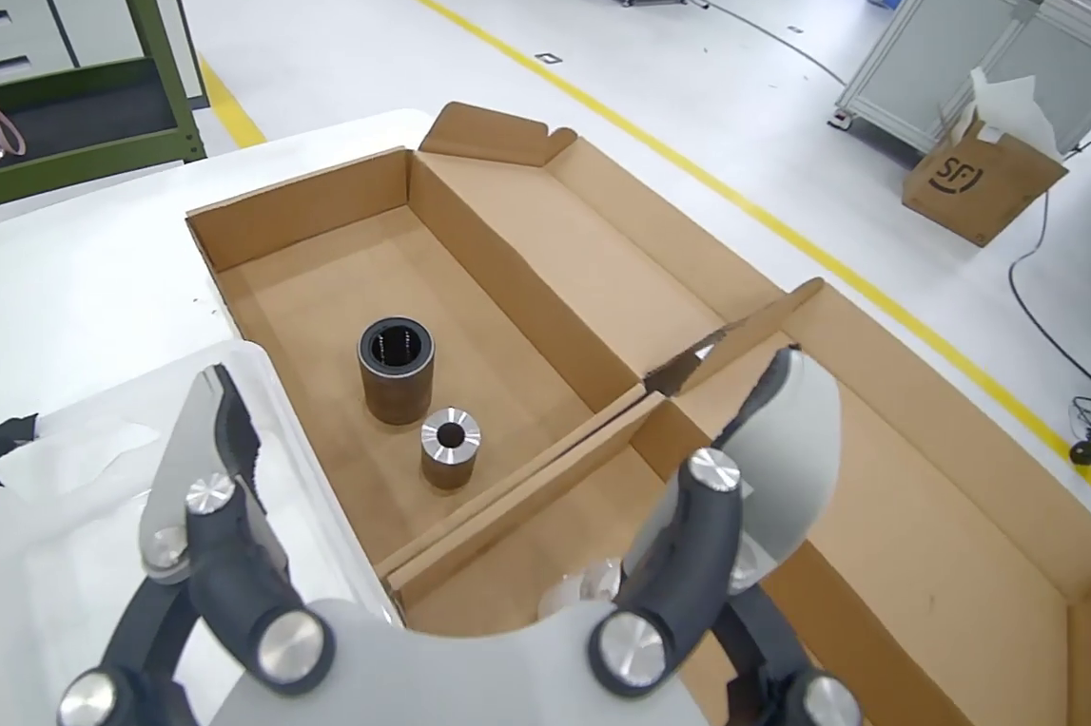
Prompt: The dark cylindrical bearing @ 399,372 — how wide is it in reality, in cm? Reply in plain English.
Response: Width-wise, the dark cylindrical bearing @ 399,372 comes in at 5cm.

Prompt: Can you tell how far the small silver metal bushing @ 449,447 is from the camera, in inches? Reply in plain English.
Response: From where the picture was taken, the small silver metal bushing @ 449,447 is about 12in away.

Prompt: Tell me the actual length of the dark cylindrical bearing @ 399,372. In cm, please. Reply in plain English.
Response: The object referred to as the dark cylindrical bearing @ 399,372 is roughly 8cm long.

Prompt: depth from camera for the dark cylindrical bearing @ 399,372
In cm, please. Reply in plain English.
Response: Measured from the camera, the dark cylindrical bearing @ 399,372 is 29cm away.

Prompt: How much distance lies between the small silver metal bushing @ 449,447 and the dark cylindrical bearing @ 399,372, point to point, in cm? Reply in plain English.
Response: The distance of the small silver metal bushing @ 449,447 from the dark cylindrical bearing @ 399,372 is about 6cm.

